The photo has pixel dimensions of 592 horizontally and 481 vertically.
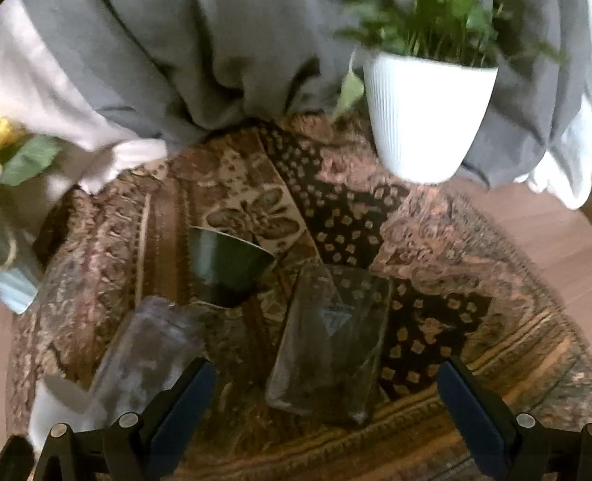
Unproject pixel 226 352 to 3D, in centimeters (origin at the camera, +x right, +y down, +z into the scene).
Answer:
(-5.6, 8.6, 20.7)

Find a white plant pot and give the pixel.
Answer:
(424, 115)

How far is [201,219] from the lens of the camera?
0.321 metres

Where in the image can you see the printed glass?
[146, 356]

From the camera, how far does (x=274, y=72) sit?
0.285 m

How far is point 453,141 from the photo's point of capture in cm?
25.9

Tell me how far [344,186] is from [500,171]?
196 millimetres

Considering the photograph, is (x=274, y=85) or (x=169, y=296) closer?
(x=169, y=296)

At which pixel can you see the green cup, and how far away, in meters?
[227, 265], 0.210 meters

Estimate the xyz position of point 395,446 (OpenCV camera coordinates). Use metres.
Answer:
(0.063, 0.134, 0.142)

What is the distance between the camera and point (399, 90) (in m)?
0.224

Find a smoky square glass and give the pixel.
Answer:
(331, 337)

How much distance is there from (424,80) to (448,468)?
0.986ft

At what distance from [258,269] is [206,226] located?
0.392ft

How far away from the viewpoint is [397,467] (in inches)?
5.20

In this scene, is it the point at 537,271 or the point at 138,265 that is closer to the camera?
the point at 537,271

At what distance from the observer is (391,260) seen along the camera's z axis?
24.2 cm

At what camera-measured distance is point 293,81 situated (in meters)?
0.317

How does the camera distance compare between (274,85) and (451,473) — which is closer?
(451,473)

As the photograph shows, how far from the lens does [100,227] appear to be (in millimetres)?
362

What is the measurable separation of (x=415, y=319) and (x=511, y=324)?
88mm
